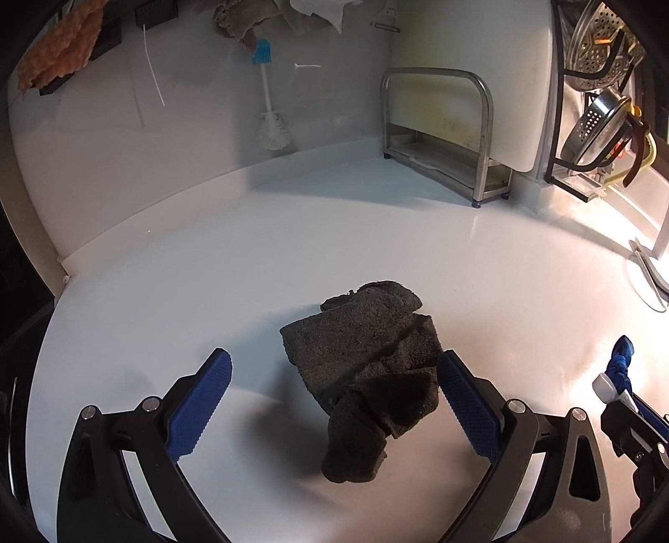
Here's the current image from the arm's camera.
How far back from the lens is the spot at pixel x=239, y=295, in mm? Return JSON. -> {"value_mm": 213}
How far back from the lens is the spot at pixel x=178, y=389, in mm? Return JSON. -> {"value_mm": 72}
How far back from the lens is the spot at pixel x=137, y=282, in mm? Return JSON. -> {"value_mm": 246}
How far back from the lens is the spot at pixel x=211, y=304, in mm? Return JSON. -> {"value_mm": 208}
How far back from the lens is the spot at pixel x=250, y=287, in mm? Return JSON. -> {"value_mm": 218}
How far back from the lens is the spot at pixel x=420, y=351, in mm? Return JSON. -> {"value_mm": 137}
